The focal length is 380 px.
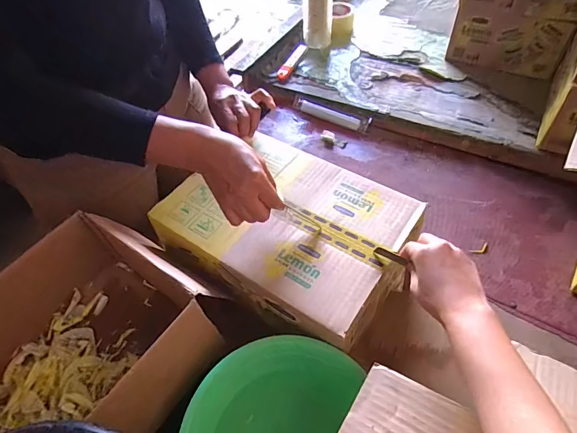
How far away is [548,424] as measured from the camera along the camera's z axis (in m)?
0.267

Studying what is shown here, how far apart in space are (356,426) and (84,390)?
1.155ft

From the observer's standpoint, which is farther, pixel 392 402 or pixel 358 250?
pixel 358 250

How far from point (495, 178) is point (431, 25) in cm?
57.0

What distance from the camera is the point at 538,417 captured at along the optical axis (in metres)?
0.271

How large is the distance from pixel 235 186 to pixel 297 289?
14.8 centimetres

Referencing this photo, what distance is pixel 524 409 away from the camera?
278 millimetres

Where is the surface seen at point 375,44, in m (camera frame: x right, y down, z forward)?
(0.234, -0.466, 1.040)

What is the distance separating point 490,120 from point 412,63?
0.264 metres

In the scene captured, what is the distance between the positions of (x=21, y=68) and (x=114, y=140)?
165mm

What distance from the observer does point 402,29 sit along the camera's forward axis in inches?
42.34

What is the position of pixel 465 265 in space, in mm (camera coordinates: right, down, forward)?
(180, 50, 391)

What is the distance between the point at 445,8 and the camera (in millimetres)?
1116

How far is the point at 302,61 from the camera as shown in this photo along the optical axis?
3.287 feet

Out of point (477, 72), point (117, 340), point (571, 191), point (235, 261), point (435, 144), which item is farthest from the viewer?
point (477, 72)

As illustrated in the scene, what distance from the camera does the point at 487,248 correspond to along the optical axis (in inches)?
25.51

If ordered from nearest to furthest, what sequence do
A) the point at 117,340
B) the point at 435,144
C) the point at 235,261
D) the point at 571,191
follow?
the point at 235,261 → the point at 117,340 → the point at 571,191 → the point at 435,144

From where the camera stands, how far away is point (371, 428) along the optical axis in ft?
1.277

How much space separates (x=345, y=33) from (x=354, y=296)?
2.833 ft

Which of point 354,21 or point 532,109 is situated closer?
point 532,109

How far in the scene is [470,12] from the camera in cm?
87.8

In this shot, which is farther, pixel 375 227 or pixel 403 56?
pixel 403 56

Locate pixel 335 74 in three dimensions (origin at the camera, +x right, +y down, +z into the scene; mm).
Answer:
(118, -353, 954)
